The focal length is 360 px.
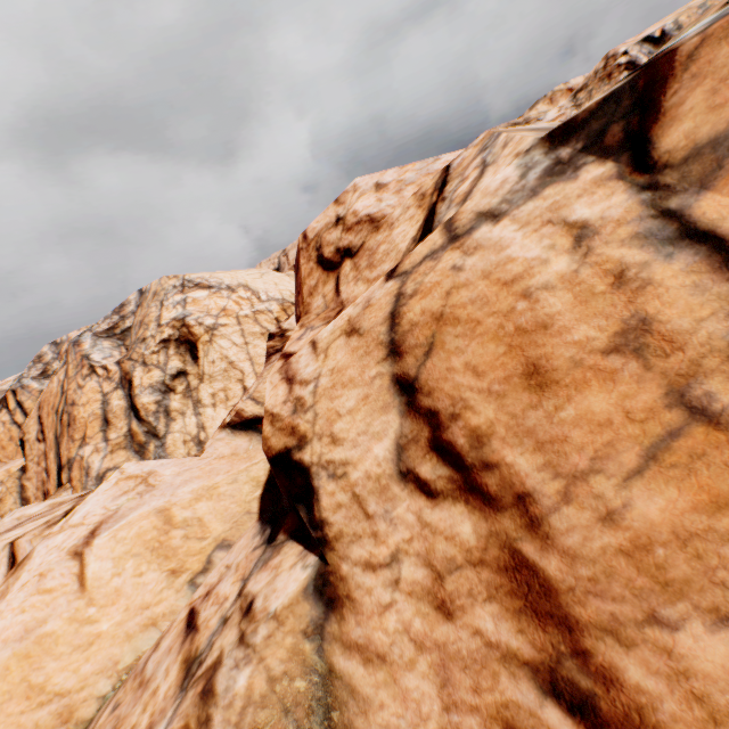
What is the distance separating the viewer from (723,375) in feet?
7.44

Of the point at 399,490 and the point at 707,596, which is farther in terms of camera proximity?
the point at 399,490

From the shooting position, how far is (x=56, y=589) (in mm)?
6039

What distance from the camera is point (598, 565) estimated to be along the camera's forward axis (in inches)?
100

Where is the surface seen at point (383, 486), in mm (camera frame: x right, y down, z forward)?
(192, 1252, 3727)

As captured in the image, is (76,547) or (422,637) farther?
(76,547)

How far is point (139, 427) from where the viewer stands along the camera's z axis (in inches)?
704

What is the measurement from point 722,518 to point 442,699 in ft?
8.29

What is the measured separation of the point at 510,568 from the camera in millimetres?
2932

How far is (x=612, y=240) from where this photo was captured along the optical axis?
300 centimetres

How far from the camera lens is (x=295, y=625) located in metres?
3.61

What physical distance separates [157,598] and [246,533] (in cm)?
205

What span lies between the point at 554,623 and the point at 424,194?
216 inches

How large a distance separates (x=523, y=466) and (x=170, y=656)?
15.6ft

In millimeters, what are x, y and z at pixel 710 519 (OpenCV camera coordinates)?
(2091, 941, 2205)

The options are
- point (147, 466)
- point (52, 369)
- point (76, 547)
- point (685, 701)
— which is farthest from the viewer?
point (52, 369)

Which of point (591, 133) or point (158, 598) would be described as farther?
point (158, 598)

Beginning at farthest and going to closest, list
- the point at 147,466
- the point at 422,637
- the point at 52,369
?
the point at 52,369
the point at 147,466
the point at 422,637

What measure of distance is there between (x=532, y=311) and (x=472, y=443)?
50.7 inches

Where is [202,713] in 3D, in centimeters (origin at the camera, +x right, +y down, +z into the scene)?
(-146, 314, 328)

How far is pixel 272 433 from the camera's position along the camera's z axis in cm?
486

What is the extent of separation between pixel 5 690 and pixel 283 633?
16.4ft

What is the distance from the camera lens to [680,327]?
8.16 feet
